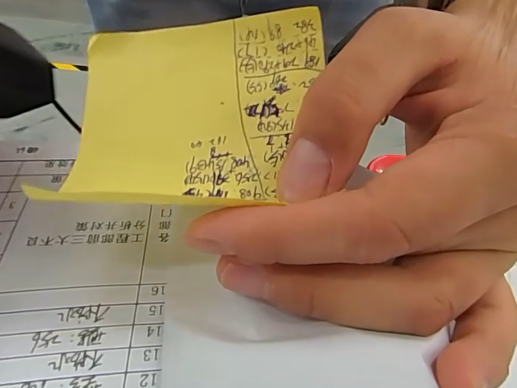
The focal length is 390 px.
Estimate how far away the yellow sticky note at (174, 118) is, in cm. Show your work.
Opposite edges: (24, 192), (317, 8)
Actual span ≈ 10.2 cm
Span in pixels = √((317 - 24)² + (192 - 8)²) = 346 px
Distance = focal length · actual span / span in pixels = 390 · 10.2 / 346 = 11.5 cm
